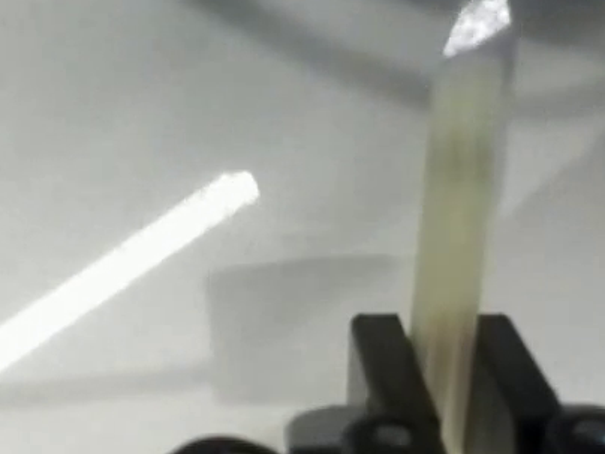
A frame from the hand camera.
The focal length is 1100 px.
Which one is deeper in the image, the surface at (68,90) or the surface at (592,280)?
Of the surface at (592,280) and the surface at (68,90), the one with the larger depth is the surface at (592,280).

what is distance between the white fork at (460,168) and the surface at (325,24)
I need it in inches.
The direct distance between the white fork at (460,168) and the surface at (325,24) works out to 1.3 inches.

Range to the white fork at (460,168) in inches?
The camera sees the white fork at (460,168) at a depth of 7.2 inches.

